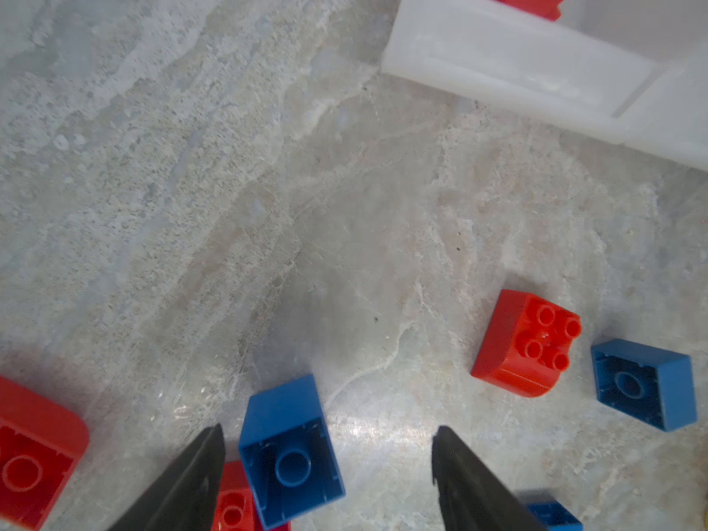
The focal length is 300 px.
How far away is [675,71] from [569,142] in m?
0.049

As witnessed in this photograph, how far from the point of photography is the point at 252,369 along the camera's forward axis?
14.0 centimetres

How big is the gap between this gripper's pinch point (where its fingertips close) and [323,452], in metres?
0.026

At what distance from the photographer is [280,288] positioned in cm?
14.3

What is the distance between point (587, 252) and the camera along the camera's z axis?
0.183 metres

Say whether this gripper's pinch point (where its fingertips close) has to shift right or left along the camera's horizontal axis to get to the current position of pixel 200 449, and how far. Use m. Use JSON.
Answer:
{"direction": "left", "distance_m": 0.032}

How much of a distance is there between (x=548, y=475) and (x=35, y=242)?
28.6 cm

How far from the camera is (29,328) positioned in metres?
0.118

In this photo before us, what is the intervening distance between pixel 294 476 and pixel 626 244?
0.700 ft

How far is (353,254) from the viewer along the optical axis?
0.495 ft

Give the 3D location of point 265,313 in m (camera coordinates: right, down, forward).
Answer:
(-0.044, 0.022, 0.141)

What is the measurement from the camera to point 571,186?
0.179 m

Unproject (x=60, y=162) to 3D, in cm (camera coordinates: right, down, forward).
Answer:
(-12.9, -4.2, 12.0)

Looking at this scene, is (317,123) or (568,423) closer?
(317,123)

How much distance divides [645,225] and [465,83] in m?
0.147

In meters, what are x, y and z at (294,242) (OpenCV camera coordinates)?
(-0.030, -0.010, 0.144)

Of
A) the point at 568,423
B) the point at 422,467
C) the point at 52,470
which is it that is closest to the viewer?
the point at 52,470

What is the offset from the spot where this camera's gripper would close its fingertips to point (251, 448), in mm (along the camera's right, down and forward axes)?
(-28, 10, 12)

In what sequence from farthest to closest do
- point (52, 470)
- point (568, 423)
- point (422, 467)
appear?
point (568, 423) > point (422, 467) > point (52, 470)

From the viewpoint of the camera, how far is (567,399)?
18.2 centimetres

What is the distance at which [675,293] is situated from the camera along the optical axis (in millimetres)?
198

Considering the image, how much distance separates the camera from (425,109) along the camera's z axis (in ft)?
0.518

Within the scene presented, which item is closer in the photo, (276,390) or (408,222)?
(276,390)

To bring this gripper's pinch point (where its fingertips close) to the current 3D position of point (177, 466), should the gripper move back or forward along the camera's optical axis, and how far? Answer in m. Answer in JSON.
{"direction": "back", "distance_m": 0.023}

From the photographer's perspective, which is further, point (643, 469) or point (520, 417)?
point (643, 469)

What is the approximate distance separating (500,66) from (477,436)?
0.550ft

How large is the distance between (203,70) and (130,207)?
0.067m
